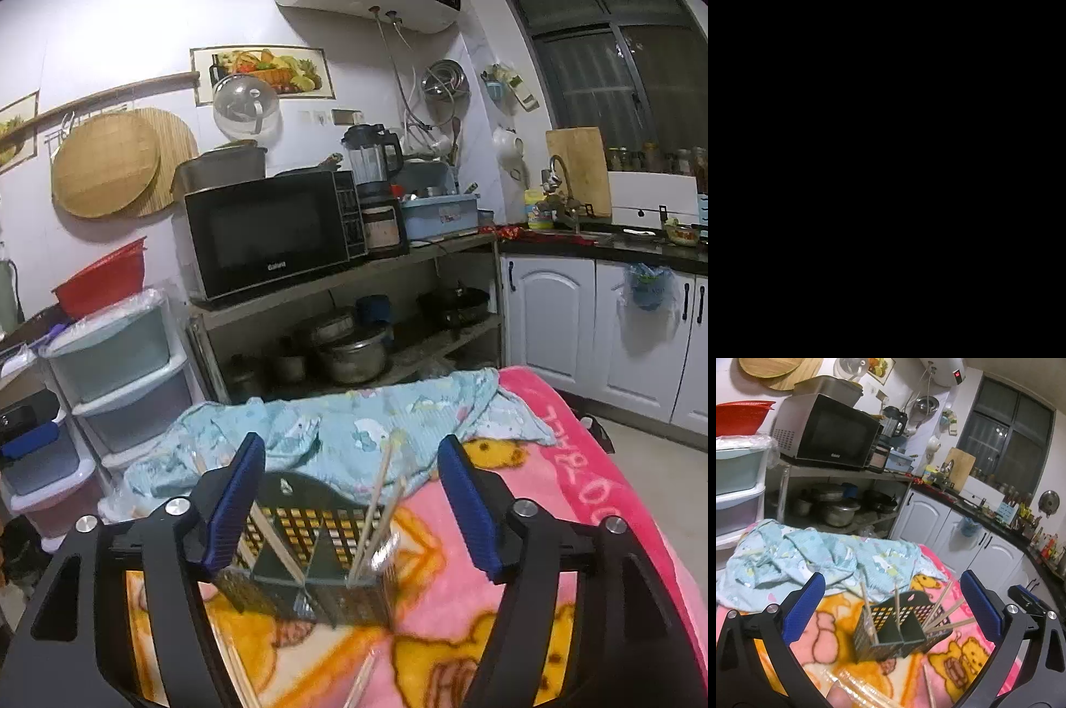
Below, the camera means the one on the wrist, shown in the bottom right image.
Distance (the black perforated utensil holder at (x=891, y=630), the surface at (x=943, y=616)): 11 centimeters
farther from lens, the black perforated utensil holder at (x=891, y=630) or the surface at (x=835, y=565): The surface at (x=835, y=565)
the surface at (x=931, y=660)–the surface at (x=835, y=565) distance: 34 centimeters
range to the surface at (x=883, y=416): 72 centimeters
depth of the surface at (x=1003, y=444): 150 centimeters
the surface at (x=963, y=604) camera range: 53 centimeters
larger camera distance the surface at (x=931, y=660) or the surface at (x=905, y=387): The surface at (x=905, y=387)
